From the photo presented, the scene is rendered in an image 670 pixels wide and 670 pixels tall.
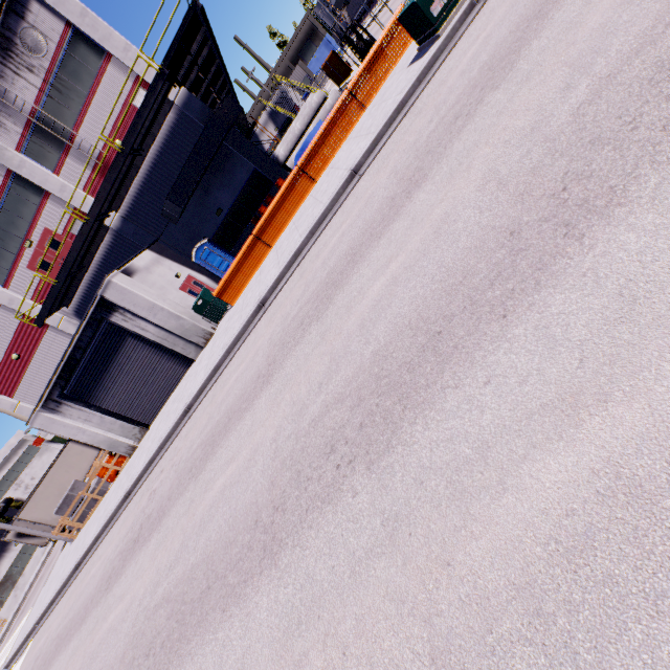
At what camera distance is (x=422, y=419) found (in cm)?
327

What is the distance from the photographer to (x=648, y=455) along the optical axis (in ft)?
6.03

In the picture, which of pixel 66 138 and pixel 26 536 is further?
pixel 26 536

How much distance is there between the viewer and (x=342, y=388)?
473 centimetres

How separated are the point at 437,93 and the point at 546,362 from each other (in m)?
8.00

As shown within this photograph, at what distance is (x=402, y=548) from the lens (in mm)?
2754

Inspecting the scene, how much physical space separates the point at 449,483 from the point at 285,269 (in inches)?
358

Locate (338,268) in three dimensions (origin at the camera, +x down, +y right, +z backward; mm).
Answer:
(-1460, 80, -7359)

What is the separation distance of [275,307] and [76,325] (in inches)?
773

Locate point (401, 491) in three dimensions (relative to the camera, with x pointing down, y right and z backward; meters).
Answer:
(1.42, 0.60, -3.04)

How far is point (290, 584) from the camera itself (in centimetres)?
361

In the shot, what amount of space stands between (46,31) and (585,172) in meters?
24.6

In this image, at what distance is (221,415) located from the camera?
906 centimetres

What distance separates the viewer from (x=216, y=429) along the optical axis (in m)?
8.77

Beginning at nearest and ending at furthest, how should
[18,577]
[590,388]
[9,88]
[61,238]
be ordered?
[590,388]
[9,88]
[61,238]
[18,577]

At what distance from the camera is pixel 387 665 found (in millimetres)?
2389

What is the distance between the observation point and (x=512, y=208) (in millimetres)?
3742

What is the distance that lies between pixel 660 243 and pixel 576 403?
1.27 m

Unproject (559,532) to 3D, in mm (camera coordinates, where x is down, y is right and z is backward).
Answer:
(1168, 1329, -1982)

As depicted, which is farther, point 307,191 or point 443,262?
point 307,191

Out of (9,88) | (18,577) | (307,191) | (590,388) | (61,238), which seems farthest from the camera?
(18,577)

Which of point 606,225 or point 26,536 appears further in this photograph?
point 26,536

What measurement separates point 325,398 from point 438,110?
6685mm
